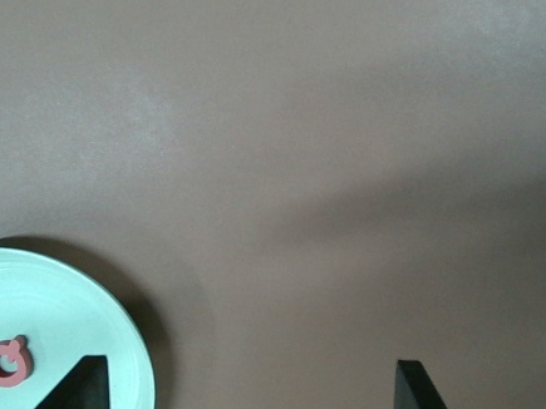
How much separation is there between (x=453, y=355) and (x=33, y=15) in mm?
374

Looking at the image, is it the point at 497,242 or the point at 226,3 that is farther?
the point at 497,242

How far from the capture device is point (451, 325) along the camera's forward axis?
1.153ft

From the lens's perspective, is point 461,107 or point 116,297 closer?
point 461,107

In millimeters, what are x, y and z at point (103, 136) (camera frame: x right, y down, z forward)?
(-114, -46, 330)

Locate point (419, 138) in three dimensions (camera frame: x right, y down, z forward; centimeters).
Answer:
(9.9, -4.5, 32.7)

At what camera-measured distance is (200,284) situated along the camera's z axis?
34.8 centimetres

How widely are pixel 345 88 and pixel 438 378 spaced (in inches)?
8.79

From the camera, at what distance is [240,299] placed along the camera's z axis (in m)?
0.35

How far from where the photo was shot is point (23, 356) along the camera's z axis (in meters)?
0.35

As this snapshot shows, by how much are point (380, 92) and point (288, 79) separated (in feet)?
0.20

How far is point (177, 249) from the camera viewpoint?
0.34 m

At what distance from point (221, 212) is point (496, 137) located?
19.5 cm

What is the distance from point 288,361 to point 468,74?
0.24 m

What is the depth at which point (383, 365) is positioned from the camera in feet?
1.18

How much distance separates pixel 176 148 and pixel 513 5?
0.24 m

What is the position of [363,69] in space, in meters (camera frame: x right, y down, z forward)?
(0.060, -0.089, 0.319)

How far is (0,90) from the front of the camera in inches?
12.79

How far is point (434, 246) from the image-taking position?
1.117 ft

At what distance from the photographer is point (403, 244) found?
1.117 ft
